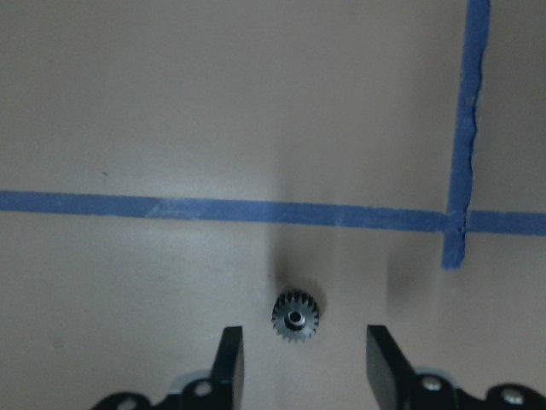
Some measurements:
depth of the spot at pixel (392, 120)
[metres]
It's 0.175m away.
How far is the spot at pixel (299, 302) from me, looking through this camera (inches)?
7.2in, roughly.
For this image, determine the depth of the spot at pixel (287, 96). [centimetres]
The spot at pixel (287, 96) sits about 17.7cm away.
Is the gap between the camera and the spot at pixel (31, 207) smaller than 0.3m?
Yep.
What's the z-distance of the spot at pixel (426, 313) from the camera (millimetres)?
The spot at pixel (426, 313) sits about 185mm away.
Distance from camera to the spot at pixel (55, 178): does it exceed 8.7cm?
Yep.
